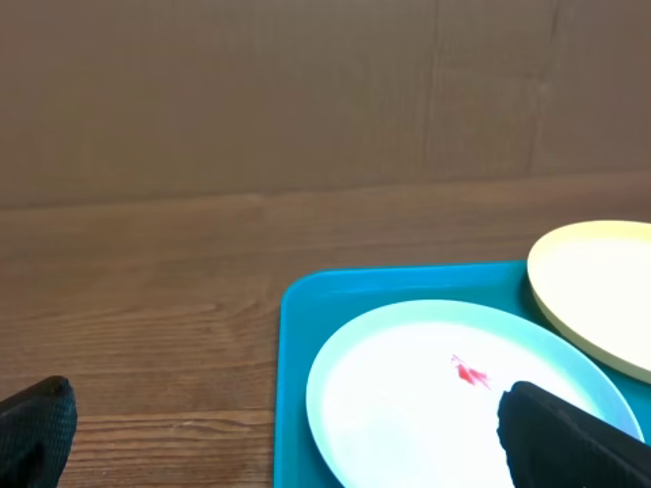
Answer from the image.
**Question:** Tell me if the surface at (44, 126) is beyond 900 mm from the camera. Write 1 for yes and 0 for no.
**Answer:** 0

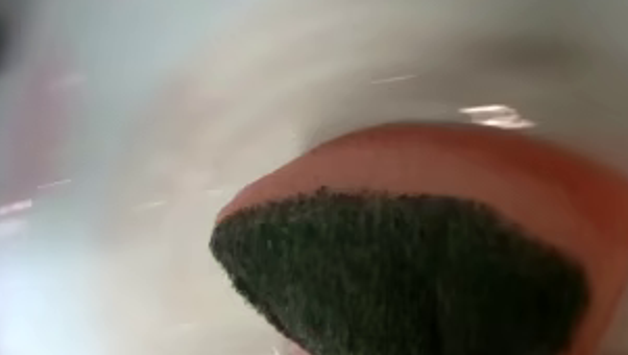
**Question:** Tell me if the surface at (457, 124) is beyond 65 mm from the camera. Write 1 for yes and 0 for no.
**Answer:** 1

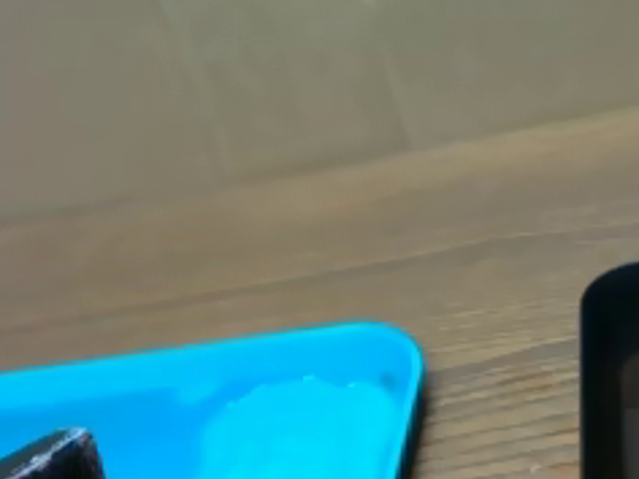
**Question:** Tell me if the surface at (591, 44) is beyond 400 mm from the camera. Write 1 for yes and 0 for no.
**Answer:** 1

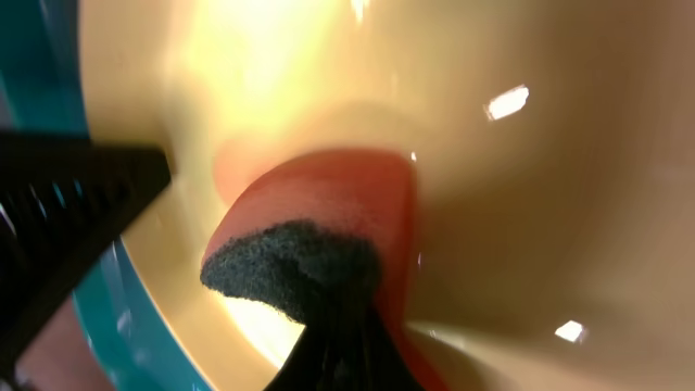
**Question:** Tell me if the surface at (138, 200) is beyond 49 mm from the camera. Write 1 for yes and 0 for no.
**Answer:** 1

